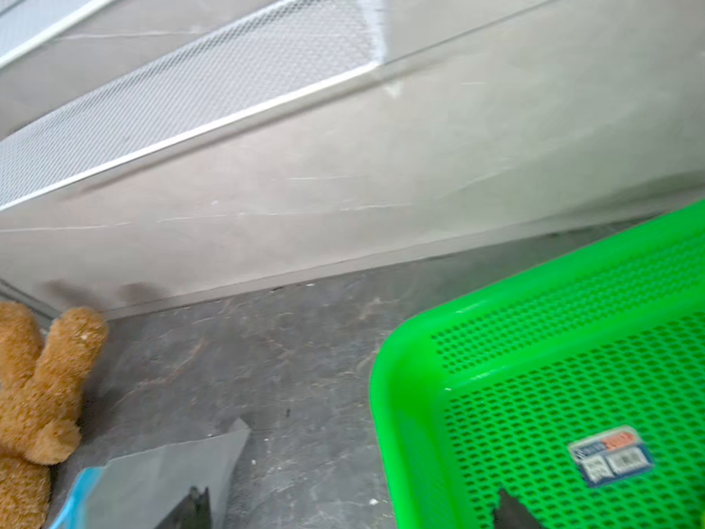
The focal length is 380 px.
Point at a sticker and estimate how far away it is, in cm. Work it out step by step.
Pixel: (611, 456)
Endpoints: (578, 466), (645, 446)
Span in the image = sqrt((645 - 578)**2 + (466 - 446)**2) = 70 px
Real span ~ 5.6 cm
Distance from the camera = focal length * real span / span in the image = 380 * 5.6 / 70 = 30.4 cm
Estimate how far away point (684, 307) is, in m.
0.352
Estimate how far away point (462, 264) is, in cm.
46.9
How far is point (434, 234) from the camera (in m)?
0.494
